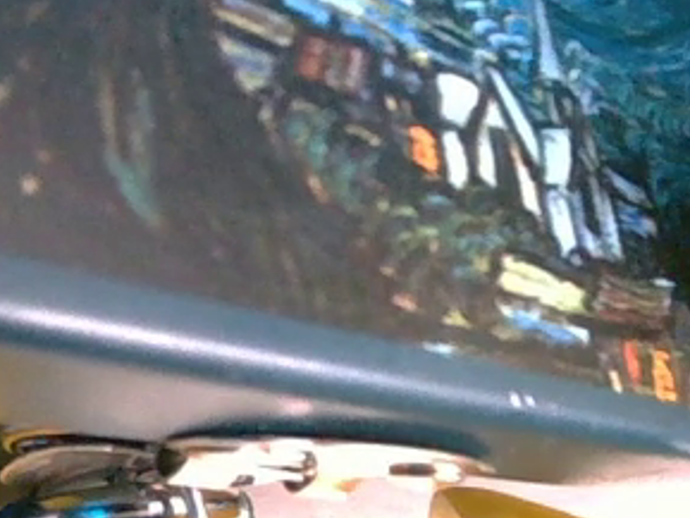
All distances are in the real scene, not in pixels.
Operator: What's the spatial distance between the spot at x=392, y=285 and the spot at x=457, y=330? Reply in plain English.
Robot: approx 5 mm
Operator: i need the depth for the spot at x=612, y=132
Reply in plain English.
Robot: It's roughly 67 mm from the lens.
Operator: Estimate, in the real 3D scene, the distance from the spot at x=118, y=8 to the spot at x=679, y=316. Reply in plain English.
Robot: I'd say 43 mm.
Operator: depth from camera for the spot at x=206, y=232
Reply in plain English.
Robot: Estimated at 39 mm.
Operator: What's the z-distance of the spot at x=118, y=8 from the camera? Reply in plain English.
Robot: It's roughly 39 mm from the lens.
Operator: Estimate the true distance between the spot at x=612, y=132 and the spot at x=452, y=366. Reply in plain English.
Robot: ~27 mm
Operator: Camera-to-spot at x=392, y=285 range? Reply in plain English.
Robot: I'd estimate 46 mm.
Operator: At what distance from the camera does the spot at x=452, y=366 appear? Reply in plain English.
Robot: The depth is 48 mm.
